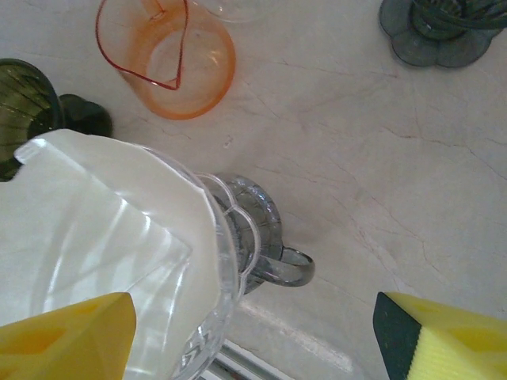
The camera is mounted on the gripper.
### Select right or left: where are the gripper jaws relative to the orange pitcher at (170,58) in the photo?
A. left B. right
B.

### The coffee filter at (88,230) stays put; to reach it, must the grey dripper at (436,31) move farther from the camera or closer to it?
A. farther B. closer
B.

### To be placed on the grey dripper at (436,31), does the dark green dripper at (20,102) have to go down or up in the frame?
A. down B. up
B.

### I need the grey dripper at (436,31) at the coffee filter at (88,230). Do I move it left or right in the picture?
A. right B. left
B.

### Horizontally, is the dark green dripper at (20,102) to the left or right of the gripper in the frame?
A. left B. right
A.

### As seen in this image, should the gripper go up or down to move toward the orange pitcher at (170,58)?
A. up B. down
A.

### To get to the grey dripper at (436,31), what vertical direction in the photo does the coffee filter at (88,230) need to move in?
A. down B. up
B.

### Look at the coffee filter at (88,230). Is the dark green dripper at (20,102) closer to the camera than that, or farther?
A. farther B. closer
A.

